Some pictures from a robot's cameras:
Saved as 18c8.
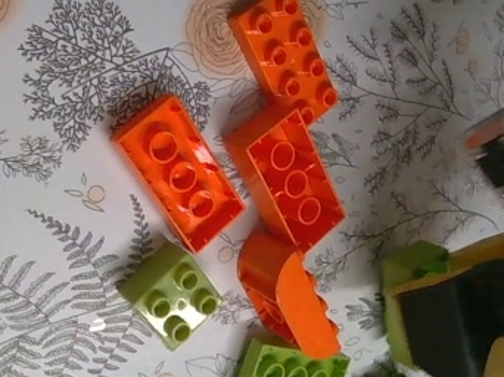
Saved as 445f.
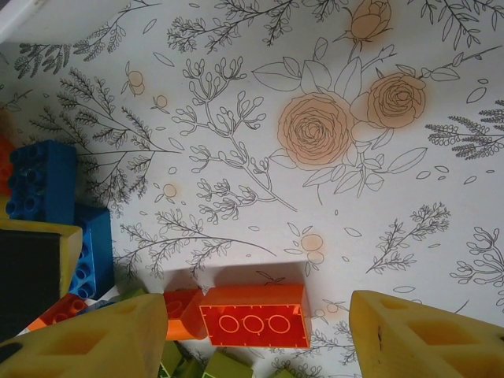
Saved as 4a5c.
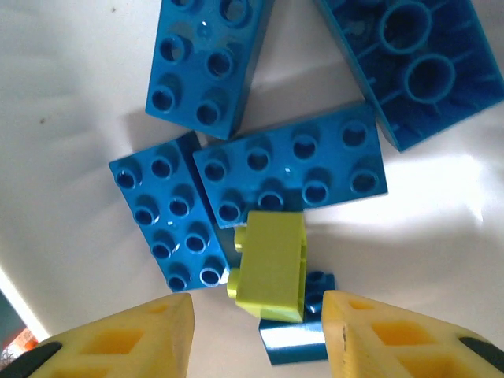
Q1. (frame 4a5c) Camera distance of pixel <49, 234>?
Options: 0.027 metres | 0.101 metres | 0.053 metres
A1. 0.101 metres

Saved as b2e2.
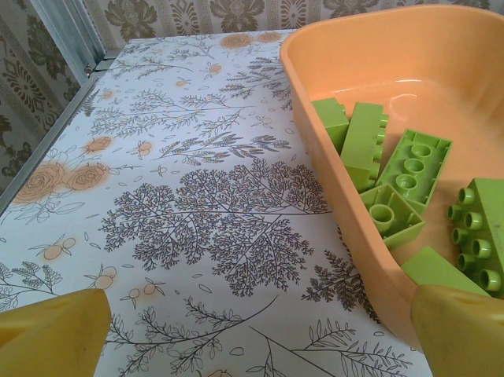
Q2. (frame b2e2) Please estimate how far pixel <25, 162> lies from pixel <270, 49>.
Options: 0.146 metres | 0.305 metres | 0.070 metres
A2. 0.305 metres

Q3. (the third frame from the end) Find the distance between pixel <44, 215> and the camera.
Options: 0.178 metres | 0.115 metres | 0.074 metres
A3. 0.178 metres

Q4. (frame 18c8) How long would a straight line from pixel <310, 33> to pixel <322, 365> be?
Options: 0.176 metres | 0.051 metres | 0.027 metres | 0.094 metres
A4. 0.176 metres

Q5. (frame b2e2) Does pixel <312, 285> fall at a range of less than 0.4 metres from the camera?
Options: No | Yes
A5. Yes

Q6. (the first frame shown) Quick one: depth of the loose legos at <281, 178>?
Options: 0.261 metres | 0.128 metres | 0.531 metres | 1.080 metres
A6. 0.261 metres

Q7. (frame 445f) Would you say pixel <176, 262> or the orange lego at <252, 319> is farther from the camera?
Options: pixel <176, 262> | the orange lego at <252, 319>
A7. pixel <176, 262>

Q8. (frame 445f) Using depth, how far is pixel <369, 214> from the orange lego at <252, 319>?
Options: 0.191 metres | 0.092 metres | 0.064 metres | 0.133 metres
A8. 0.092 metres

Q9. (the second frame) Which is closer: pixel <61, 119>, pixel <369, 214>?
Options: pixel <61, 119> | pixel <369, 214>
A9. pixel <369, 214>

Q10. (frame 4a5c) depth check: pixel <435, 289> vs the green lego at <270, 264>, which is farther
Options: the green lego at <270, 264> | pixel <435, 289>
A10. pixel <435, 289>

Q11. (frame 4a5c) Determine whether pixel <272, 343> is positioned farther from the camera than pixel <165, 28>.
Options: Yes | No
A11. Yes

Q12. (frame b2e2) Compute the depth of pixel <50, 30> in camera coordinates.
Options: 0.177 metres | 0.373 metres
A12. 0.373 metres

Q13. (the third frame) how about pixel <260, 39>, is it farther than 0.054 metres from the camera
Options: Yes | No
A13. Yes

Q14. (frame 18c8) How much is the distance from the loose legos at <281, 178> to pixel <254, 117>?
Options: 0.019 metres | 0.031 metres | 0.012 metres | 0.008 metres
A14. 0.031 metres

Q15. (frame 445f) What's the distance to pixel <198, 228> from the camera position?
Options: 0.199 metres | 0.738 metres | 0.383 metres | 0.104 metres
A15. 0.199 metres

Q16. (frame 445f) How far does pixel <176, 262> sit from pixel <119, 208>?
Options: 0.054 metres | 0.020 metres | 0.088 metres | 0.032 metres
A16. 0.054 metres

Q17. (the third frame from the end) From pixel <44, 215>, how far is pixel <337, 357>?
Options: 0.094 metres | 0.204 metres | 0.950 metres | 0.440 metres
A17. 0.204 metres

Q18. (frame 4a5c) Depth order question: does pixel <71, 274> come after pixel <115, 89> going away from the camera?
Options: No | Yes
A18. No

